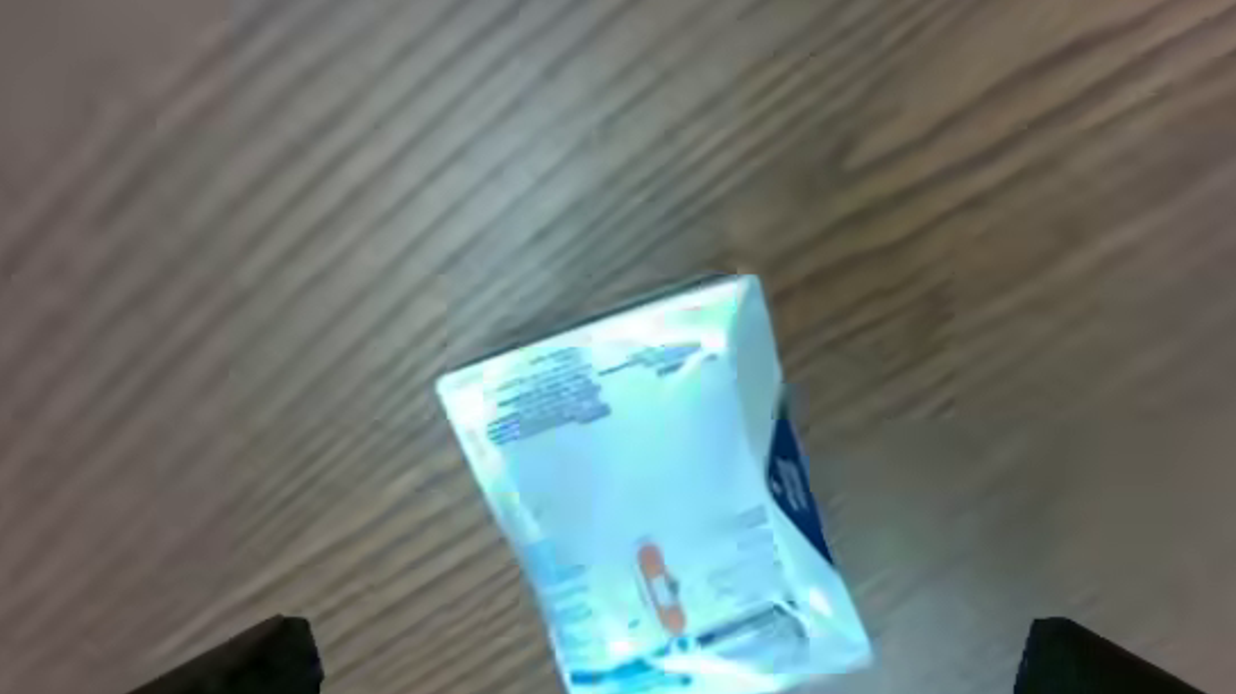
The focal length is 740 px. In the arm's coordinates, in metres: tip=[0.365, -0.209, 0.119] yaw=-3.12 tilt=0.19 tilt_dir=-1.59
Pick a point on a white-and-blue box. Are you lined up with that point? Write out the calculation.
White-and-blue box: pixel (645, 495)
Where the gripper would land: (656, 454)
Error right in the picture ≈ -0.002 m
Error up in the picture ≈ -0.010 m
Picture right, in the arm's axes = (cos(yaw), sin(yaw)) = (cos(-3.12), sin(-3.12)) = (-1.000, -0.022)
Picture up, in the arm's axes = (-sin(yaw), cos(yaw)) = (0.022, -1.000)
Move = error right × picture right + error up × picture up = -0.002 × (-1.000, -0.022) + (-0.010) × (0.022, -1.000) = (0.002, 0.010) m
Goal = tip + move = (0.365, -0.209) + (0.002, 0.010) = (0.367, -0.199) m
Length of the move = √(0.002² + 0.010²) = 0.010 m
Lined up (within 0.02 m)? 0.010 < 0.02, so yes
